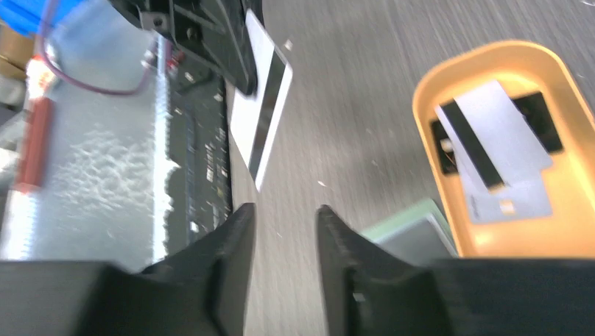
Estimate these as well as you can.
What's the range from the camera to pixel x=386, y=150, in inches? 12.3 in
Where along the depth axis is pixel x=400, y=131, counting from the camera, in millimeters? 310 mm
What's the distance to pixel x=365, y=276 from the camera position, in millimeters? 64 mm
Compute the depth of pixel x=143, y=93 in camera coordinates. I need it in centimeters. 52.8 cm
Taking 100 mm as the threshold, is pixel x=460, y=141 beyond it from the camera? yep
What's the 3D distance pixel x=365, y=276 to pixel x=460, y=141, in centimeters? 25.1 cm
